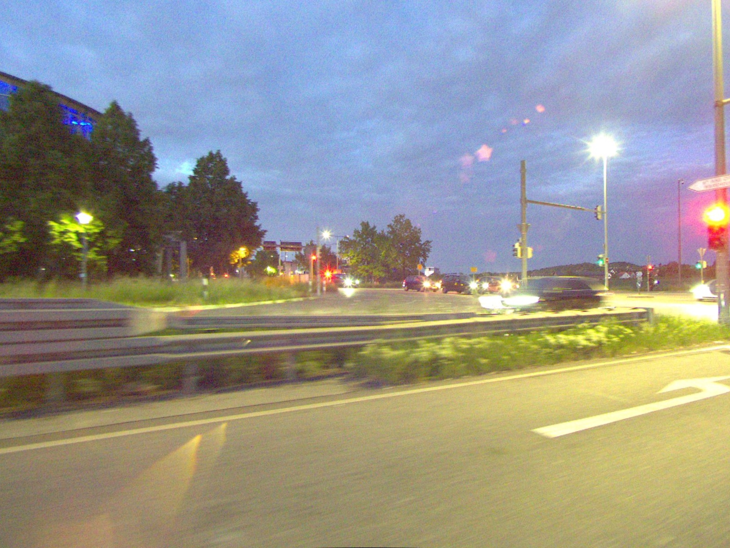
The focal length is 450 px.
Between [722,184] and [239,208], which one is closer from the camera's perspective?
[722,184]

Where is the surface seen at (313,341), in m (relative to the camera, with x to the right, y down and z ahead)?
(-0.73, 0.92, 6.35)

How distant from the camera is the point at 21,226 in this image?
72.7 feet

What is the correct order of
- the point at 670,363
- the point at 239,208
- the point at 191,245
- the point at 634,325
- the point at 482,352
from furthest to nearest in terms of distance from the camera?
the point at 239,208 > the point at 191,245 > the point at 634,325 > the point at 670,363 > the point at 482,352

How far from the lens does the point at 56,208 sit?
918 inches

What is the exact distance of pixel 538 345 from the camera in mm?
8176

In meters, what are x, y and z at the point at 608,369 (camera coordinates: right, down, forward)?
(4.00, 1.50, 7.31)

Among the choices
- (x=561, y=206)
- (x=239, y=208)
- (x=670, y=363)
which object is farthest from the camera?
(x=239, y=208)

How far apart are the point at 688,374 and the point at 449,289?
29.8 metres

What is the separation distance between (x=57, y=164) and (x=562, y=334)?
25.3 m

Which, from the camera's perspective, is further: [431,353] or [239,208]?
[239,208]

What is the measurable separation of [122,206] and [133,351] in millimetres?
26506

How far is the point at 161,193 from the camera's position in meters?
28.6

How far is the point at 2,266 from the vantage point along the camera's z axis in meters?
23.1

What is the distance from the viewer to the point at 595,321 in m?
9.99

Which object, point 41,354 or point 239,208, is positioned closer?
point 41,354

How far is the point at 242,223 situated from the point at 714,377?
42.2 meters

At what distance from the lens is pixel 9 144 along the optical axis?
22324 millimetres

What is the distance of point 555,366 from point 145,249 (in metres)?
29.6

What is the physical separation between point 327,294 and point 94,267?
13240mm

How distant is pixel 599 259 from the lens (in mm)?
35637

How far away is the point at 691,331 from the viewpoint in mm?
10836

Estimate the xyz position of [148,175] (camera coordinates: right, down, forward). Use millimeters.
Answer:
(-14693, -6407, 30700)
